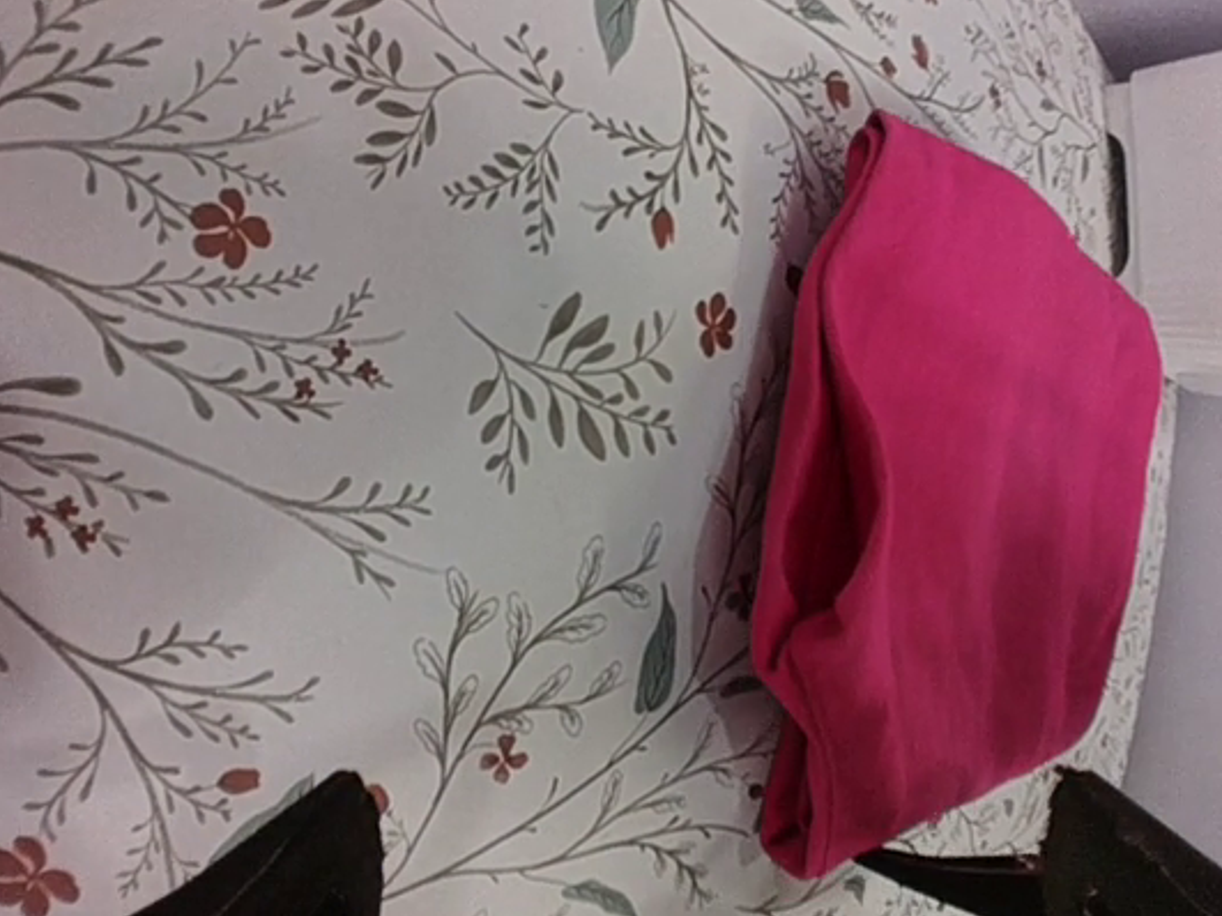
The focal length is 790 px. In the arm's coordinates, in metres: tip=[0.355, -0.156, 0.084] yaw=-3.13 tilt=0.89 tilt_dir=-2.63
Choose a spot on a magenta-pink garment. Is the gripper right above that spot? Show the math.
Magenta-pink garment: at (958, 500)
Spot straight below the gripper: (413, 660)
Gap right in the picture ≈ 0.180 m
Gap up in the picture ≈ 0.016 m
Picture right, in the arm's axes = (cos(yaw), sin(yaw)) = (cos(-3.13), sin(-3.13)) = (-1.000, -0.012)
Picture up, in the arm's axes = (-sin(yaw), cos(yaw)) = (0.012, -1.000)
Move = gap right · picture right + gap up · picture up = 0.180 · (-1.000, -0.012) + 0.016 · (0.012, -1.000) = (-0.180, -0.018) m
Target = tip + move = (0.355, -0.156) + (-0.180, -0.018) = (0.175, -0.174) m
Distance to move = √((-0.180)² + (-0.018)²) = 0.181 m
Lined up (within 0.02 m)? 0.181 ≥ 0.02, so no
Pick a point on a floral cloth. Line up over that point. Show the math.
Floral cloth: at (406, 208)
Spot straight below the gripper: (413, 660)
Gap right in the picture ≈ 0.000 m
Gap up in the picture ≈ 0.092 m
Picture right, in the arm's axes = (cos(yaw), sin(yaw)) = (cos(-3.13), sin(-3.13)) = (-1.000, -0.012)
Picture up, in the arm's axes = (-sin(yaw), cos(yaw)) = (0.012, -1.000)
Move = gap right · picture right + gap up · picture up = 0.000 · (-1.000, -0.012) + 0.092 · (0.012, -1.000) = (0.001, -0.092) m
Target = tip + move = (0.355, -0.156) + (0.001, -0.092) = (0.356, -0.248) m
Distance to move = √(0.001² + (-0.092)²) = 0.092 m
Lined up before moving (within 0.02 m)? 0.092 ≥ 0.02, so no
